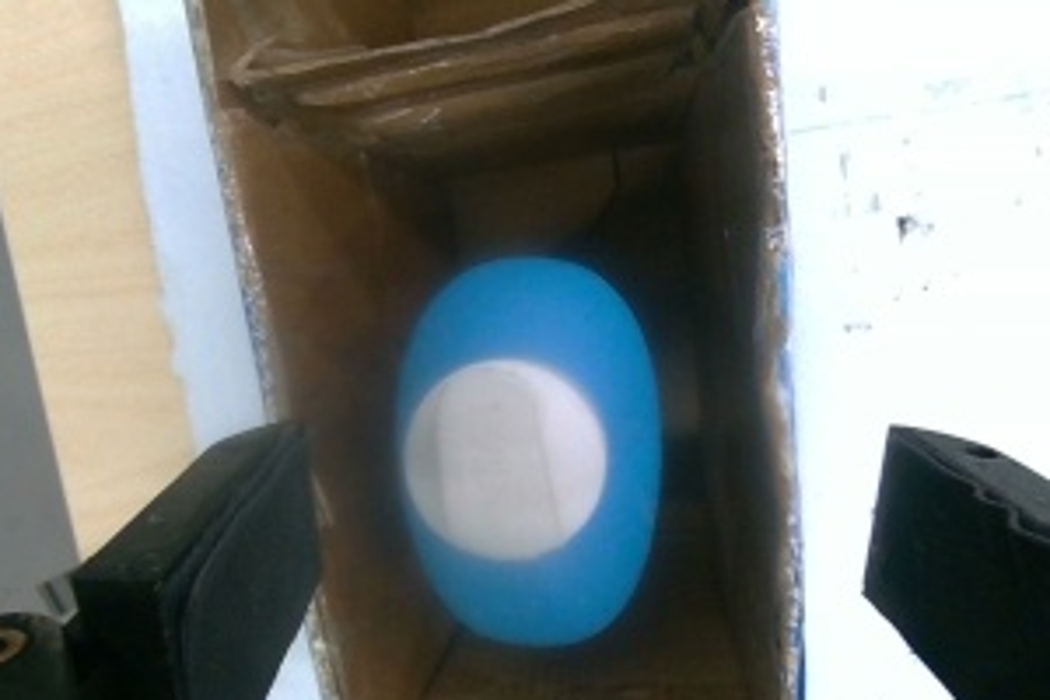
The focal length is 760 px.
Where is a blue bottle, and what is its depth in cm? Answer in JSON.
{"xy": [526, 453], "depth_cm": 11.4}
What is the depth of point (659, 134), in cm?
26.5
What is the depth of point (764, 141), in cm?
12.8
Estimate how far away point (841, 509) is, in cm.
30.0
